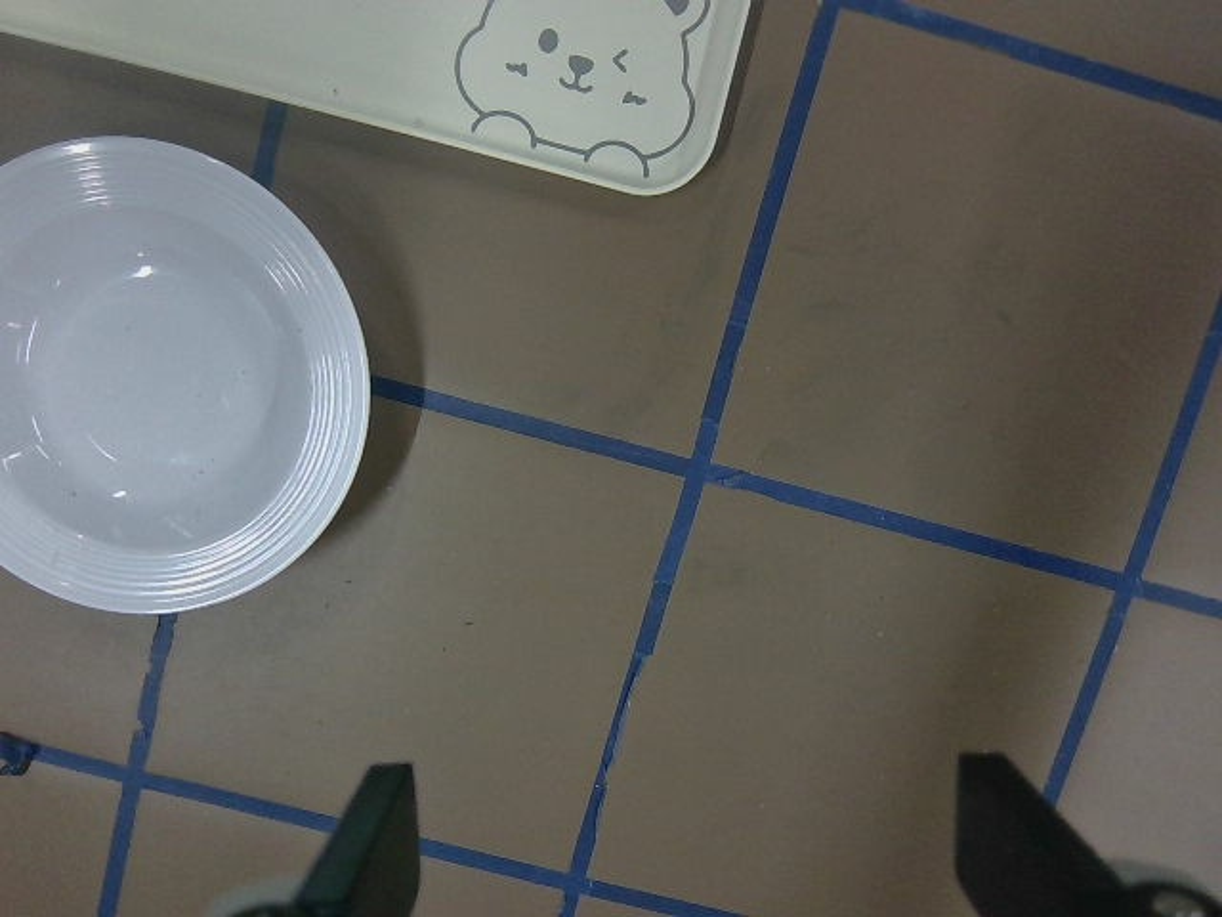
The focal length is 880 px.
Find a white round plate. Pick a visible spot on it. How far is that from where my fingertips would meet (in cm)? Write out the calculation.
Where the fingertips would meet: at (682, 784), depth ≈ 16.0 cm
White round plate: at (163, 371), depth ≈ 43.9 cm
Ahead = object depth - fingertip depth = 43.9 - 16.0 = 27.9 cm
Right of the fingertips ≈ -24.0 cm
Down from the fingertips ≈ -10.0 cm
Straight-line distance = sqrt(ahead^2 + right^2 + down^2) = sqrt(27.9^2 + (-24.0)^2 + (-10.0)^2) = 38.1 cm
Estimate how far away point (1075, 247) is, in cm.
44.4
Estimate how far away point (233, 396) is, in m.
0.44
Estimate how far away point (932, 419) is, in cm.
45.5
